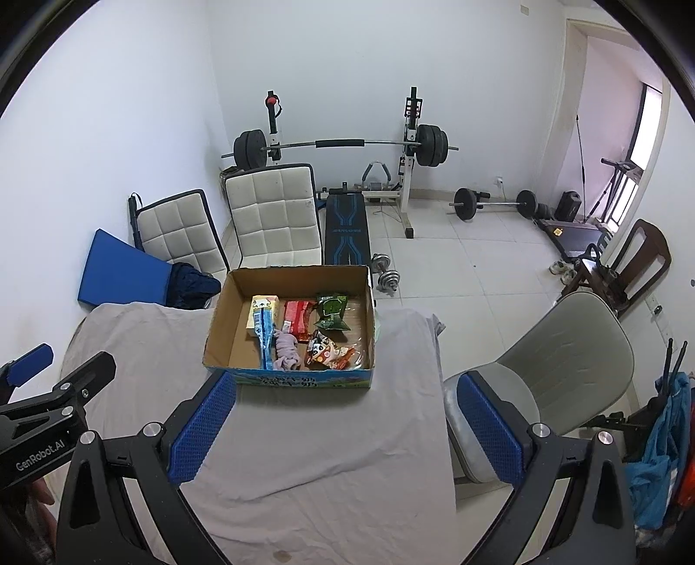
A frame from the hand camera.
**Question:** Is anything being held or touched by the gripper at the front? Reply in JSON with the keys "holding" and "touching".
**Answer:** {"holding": null, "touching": null}

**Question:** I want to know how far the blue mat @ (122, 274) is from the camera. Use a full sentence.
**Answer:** The z-distance from the camera to the blue mat @ (122, 274) is 31.4 inches.

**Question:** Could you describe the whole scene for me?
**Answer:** An open cardboard box of colourful packets sits on a table draped in a pale cloth, with black and blue gripper jaws in the foreground. Behind it is a white-walled room with chairs and exercise equipment, including barbells and a weight bench. A doorway on the right leads to a bright area with a window.

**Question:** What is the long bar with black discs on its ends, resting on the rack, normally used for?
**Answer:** It is normally used for lifting weights to build strength.

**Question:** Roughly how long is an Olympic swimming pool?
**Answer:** 50 metres

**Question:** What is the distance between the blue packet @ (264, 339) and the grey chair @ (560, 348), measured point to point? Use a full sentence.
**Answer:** In the real scene, the blue packet @ (264, 339) and the grey chair @ (560, 348) are separated by 33.9 inches, point to point.

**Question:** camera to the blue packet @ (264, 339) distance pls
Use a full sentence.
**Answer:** The image puts the blue packet @ (264, 339) at a depth of 22.2 inches.

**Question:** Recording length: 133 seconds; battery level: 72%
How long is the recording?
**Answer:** The recording is 133 seconds long.

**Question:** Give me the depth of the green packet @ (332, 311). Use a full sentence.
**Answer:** The distance from the camera to the green packet @ (332, 311) is 24.1 inches.

